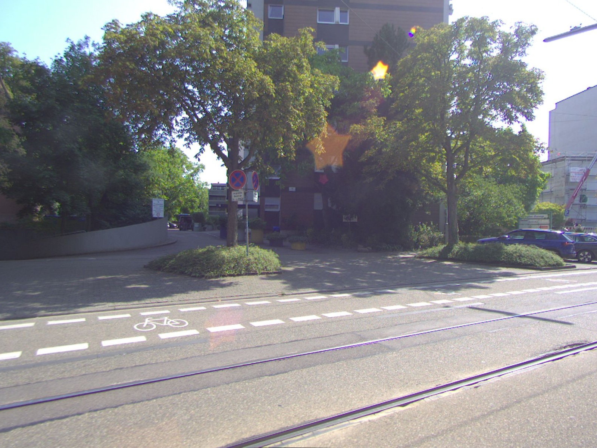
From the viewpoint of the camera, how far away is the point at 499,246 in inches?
641

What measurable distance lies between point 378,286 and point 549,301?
369 centimetres

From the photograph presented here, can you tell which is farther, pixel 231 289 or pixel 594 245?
pixel 594 245

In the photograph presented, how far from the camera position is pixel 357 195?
1971cm

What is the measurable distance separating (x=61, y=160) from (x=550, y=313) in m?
21.6

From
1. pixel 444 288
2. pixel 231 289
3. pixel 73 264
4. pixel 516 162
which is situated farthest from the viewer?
pixel 516 162

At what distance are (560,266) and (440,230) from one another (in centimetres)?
1088

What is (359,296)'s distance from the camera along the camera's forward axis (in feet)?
26.8

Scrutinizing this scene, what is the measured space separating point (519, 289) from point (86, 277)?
11.1 meters

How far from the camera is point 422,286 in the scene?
970 centimetres

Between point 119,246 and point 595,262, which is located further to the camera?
point 119,246

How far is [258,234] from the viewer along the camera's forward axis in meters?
25.6

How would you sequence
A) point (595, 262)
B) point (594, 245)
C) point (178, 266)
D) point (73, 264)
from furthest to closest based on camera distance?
point (594, 245)
point (595, 262)
point (73, 264)
point (178, 266)

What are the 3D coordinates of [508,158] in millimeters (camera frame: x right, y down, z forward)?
(9161, -2735, 16230)

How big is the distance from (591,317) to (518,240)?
524 inches

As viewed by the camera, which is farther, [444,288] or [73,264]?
[73,264]

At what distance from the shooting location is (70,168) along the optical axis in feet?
62.5

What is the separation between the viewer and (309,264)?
549 inches

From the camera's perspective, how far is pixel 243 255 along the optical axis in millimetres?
11276

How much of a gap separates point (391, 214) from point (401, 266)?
9035 millimetres

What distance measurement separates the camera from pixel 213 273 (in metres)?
10.4

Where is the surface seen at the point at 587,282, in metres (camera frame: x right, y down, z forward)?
(8.31, 1.63, 10.69)

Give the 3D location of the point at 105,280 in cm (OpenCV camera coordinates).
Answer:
(-487, 136, 918)
